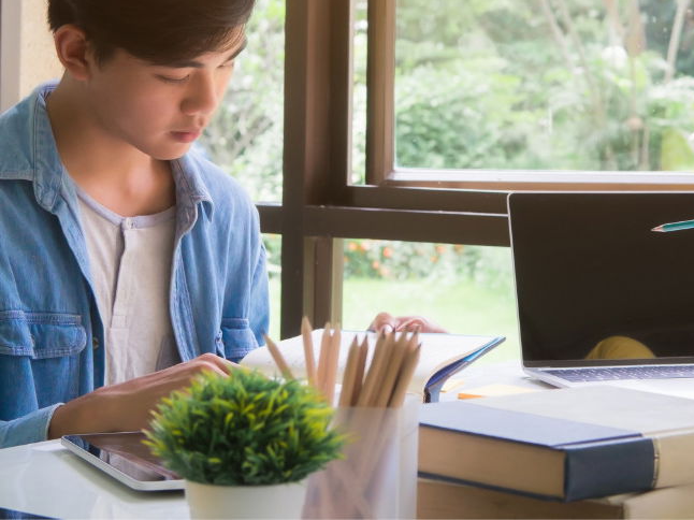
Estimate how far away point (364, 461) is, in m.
2.26
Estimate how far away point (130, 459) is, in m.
2.47
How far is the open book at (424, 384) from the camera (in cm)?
266.2
